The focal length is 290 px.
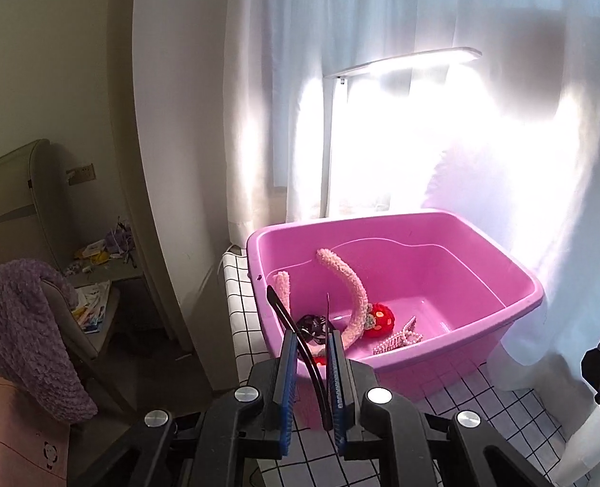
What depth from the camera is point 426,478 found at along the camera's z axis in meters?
0.04

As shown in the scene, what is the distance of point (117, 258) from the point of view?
1.21m

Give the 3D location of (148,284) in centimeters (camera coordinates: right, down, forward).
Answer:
(-66.2, 16.8, 114.9)

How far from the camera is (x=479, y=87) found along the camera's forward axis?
33.3cm

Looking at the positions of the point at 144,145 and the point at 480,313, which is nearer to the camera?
the point at 480,313

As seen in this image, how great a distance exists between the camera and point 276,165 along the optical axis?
68.9 centimetres

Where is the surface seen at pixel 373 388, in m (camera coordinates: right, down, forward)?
(0.022, 0.043, 0.077)

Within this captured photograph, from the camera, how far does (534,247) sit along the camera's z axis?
0.30m

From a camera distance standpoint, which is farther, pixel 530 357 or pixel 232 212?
pixel 232 212

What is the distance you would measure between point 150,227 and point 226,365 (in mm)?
579

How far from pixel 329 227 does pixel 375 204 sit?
362 millimetres

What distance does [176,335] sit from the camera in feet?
4.40

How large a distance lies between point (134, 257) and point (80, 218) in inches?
18.17

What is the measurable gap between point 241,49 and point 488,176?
1.613 ft

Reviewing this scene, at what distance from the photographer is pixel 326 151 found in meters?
0.65

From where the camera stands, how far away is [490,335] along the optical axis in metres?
0.29

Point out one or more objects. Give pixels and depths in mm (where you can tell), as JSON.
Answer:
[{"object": "lit lamp", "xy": [408, 62], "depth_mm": 380}, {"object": "fluffy pink headband", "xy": [361, 301], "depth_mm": 438}, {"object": "pink plastic tub", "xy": [520, 276], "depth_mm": 317}, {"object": "cluttered side table", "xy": [98, 262], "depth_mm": 1186}, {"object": "purple knit", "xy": [17, 328]}, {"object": "thin black headband", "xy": [303, 347]}]

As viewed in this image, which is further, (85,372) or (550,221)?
(85,372)
